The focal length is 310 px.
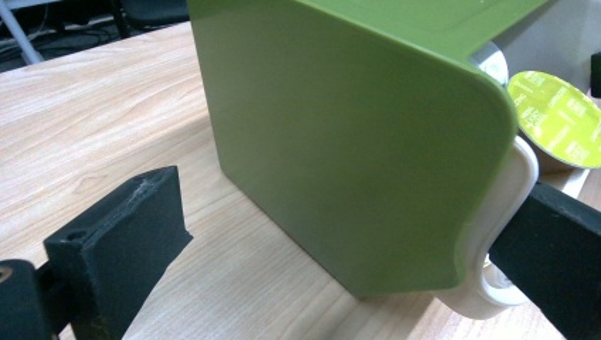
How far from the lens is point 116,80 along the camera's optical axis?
0.286 meters

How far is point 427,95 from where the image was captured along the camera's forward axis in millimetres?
73

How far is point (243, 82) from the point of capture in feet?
0.434

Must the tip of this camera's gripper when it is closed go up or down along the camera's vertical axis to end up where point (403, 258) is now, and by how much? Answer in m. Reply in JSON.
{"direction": "down", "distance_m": 0.024}

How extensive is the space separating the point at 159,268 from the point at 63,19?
2145mm

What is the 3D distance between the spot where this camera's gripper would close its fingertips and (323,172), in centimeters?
1.0

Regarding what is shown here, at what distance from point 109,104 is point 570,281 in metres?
0.304

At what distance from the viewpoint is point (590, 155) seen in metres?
0.120

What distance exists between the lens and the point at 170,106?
0.860 ft

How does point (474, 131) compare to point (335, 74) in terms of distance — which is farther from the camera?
point (335, 74)

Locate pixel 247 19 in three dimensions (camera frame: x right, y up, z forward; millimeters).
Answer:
(-19, 54, 110)

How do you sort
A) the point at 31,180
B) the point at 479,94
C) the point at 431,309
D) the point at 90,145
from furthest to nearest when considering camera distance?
the point at 90,145, the point at 31,180, the point at 431,309, the point at 479,94

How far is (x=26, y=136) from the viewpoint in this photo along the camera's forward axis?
22.9cm

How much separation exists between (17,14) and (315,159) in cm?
207.4

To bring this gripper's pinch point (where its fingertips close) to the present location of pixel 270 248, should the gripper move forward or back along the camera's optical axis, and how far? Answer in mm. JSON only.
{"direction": "forward", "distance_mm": 62}

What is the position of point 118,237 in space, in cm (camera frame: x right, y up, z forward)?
(-3.7, -1.4, 6.3)

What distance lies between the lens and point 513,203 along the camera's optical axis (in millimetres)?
70

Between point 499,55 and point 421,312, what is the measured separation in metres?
0.143

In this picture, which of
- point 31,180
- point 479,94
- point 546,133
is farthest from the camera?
point 31,180

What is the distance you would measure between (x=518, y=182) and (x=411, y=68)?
0.035 metres

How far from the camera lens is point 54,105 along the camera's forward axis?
0.256 m

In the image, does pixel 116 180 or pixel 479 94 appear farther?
pixel 116 180

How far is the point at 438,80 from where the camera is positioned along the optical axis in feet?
0.226

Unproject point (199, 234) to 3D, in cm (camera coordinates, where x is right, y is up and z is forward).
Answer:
(-5.9, -3.7, 18.0)

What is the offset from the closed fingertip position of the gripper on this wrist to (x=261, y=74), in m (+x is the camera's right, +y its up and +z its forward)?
(-0.025, 0.045, 0.006)

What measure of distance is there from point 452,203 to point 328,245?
0.076 meters

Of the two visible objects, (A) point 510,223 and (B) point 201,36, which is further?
(B) point 201,36
